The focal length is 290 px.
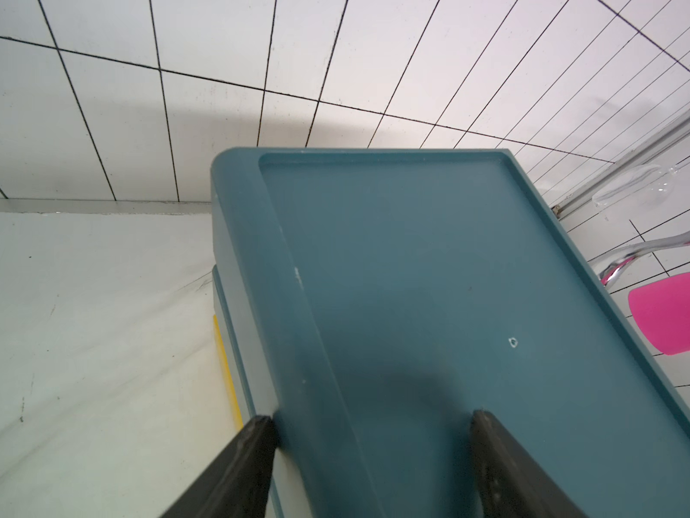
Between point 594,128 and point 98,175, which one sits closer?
point 98,175

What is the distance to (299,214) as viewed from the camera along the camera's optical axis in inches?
4.25

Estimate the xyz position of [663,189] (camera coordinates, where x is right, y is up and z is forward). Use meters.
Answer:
(0.611, 0.125, 0.522)

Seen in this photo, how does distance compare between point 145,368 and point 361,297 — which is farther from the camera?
point 145,368

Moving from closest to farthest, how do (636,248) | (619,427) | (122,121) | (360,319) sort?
1. (360,319)
2. (619,427)
3. (122,121)
4. (636,248)

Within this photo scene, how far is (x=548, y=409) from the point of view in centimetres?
11.0

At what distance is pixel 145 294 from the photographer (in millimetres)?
278

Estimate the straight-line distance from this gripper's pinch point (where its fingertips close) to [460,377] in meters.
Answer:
0.037

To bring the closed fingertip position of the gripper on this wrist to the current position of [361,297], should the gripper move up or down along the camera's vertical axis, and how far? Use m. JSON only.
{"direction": "up", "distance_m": 0.038}

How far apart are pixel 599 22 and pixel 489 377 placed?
42.7cm

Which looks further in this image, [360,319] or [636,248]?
[636,248]

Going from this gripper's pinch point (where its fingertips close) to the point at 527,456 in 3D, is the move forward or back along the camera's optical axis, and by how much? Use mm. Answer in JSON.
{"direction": "back", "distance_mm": 24}

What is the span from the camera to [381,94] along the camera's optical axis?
12.53 inches

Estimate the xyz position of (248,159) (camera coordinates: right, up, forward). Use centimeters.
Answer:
(-3.5, 3.4, 10.7)

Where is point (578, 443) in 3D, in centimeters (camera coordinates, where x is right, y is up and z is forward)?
(9.0, -6.7, 10.7)

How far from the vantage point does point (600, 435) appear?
0.370 feet

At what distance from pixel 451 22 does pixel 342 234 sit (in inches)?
11.09

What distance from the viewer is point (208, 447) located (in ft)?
0.794

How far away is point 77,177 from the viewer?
0.291m

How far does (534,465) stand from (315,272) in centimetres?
7.7

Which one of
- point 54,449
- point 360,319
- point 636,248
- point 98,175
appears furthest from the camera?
point 636,248

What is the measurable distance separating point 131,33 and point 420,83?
0.262m

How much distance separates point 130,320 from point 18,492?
0.114 m

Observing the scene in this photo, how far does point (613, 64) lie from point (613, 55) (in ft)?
0.060

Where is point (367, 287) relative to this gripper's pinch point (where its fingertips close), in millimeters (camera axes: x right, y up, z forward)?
(3, 41, 9)

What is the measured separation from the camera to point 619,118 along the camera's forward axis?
1.527 ft

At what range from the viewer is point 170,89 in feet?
0.840
